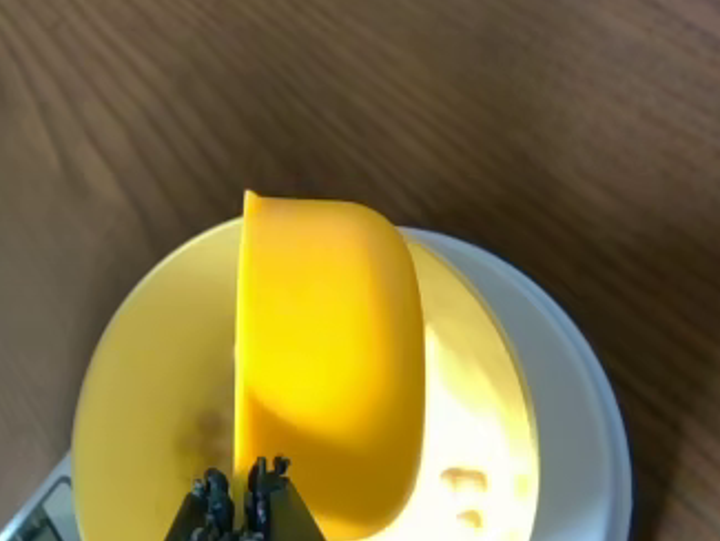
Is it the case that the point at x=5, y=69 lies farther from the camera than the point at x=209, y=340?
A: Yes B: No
A
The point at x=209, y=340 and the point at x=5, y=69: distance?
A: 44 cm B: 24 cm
B
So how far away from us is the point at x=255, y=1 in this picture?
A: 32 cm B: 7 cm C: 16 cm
A
